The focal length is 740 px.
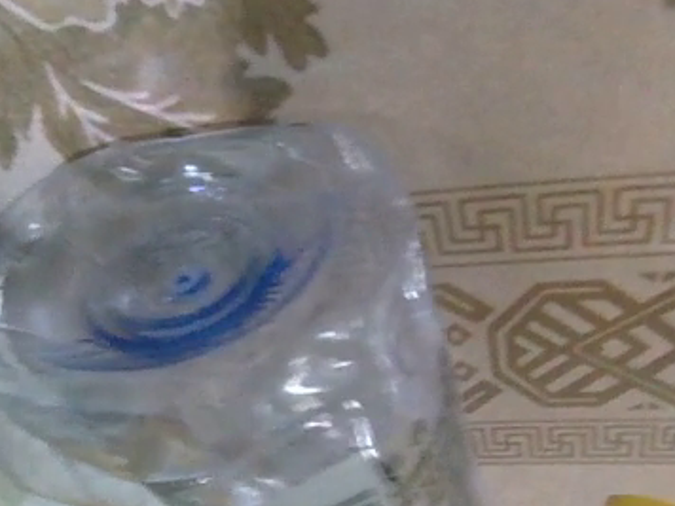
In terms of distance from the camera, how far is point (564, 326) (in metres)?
0.09

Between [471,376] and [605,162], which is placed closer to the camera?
[605,162]

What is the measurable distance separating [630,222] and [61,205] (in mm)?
63

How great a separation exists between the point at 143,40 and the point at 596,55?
4.3 centimetres

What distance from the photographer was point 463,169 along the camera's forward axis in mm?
78

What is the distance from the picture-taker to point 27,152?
86mm

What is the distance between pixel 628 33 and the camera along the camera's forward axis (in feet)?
0.21

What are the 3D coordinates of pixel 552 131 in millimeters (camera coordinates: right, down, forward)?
(21, -12, 73)

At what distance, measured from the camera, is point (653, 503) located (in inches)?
3.36

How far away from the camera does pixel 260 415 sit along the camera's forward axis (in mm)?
71

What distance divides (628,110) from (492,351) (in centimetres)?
4.0

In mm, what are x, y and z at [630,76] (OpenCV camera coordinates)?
(27, -16, 68)

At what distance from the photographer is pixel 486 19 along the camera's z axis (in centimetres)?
6.6

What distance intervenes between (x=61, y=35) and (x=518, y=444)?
0.08 m

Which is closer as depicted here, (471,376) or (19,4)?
(19,4)

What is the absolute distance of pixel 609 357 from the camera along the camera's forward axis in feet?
0.31
